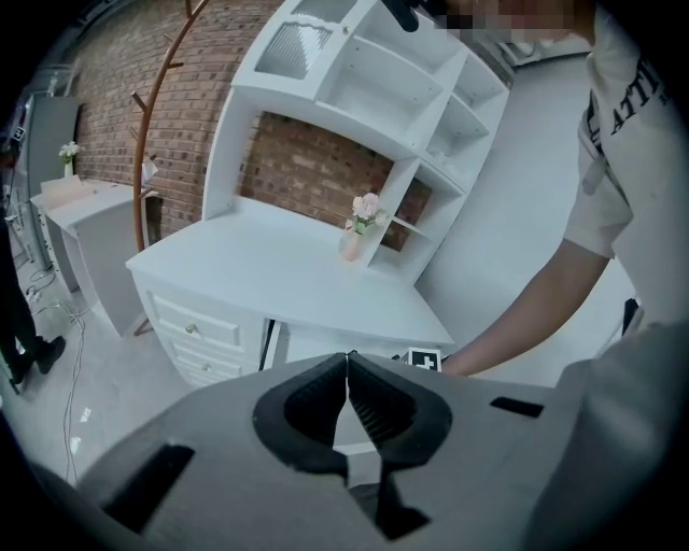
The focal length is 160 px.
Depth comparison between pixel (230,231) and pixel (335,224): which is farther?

Pixel (335,224).

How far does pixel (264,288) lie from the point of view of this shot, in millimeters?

374 mm.

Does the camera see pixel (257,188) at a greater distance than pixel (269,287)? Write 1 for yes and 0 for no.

1

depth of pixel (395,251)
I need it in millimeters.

923 mm.

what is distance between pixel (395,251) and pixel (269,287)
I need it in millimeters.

745 mm.

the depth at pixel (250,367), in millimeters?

420 mm.

